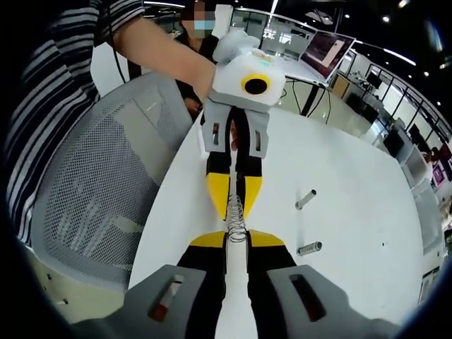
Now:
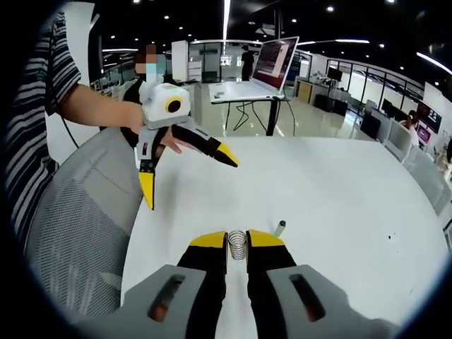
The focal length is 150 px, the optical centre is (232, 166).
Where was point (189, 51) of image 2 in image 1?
[233, 16]
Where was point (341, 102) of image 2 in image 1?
[373, 109]
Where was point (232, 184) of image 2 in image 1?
[268, 151]
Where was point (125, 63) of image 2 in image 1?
[163, 17]
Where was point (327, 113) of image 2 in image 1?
[356, 114]
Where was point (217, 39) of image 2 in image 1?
[264, 11]
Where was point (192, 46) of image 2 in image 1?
[237, 12]
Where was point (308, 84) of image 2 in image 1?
[346, 80]
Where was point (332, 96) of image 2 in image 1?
[365, 100]
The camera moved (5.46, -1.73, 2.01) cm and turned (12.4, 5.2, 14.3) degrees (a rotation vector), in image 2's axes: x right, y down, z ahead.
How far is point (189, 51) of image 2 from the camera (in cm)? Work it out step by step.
Match in image 1: (233, 16)
Lens distortion: too large to triangulate
Estimated depth ≈ 382.2 cm
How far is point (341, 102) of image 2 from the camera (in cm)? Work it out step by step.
Match in image 1: (373, 109)
Lens distortion: too large to triangulate
Estimated depth ≈ 344.5 cm
